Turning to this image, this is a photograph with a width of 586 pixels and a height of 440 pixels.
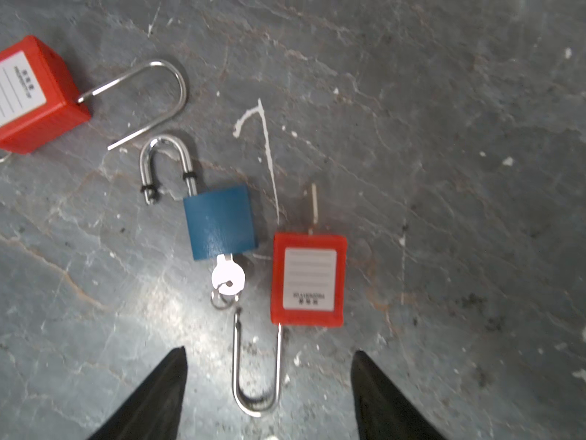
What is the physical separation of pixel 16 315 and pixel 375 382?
0.202 metres

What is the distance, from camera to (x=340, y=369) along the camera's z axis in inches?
6.17

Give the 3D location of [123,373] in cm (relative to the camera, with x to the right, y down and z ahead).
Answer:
(-10.4, 8.9, 14.2)

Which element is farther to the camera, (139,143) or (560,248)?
(560,248)

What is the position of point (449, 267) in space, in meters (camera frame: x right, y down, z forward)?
(0.095, 0.027, 0.162)

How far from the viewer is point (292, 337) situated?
0.153 meters

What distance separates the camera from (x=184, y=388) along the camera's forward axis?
7.3 cm

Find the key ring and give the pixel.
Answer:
(222, 301)

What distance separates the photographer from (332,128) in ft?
0.500

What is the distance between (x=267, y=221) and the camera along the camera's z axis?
0.493 ft

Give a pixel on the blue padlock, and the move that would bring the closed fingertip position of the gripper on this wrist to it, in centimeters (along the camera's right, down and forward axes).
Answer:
[219, 223], offset (-3.0, -4.9, 3.9)

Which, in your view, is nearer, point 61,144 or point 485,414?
point 61,144

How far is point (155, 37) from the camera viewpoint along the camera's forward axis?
0.140m

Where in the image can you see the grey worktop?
[466,191]

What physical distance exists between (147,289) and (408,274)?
0.525ft

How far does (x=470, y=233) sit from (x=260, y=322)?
0.138m

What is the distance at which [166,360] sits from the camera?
78 millimetres

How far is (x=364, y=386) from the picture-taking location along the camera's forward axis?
0.084 m

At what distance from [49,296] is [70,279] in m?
0.017

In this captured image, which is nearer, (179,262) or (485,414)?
(179,262)
